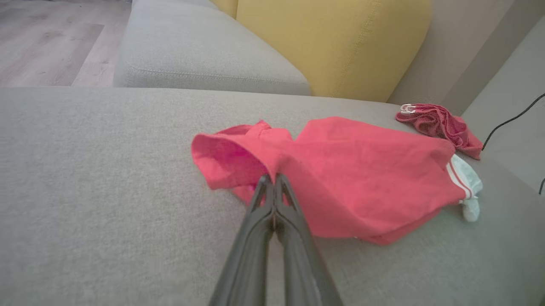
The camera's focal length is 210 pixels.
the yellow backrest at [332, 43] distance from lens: 66.3cm
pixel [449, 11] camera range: 62.1cm
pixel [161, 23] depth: 70.0cm
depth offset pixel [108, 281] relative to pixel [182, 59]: -39.5cm
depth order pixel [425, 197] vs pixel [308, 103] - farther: pixel [308, 103]
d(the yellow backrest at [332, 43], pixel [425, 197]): 62.0cm
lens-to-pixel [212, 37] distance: 68.4cm
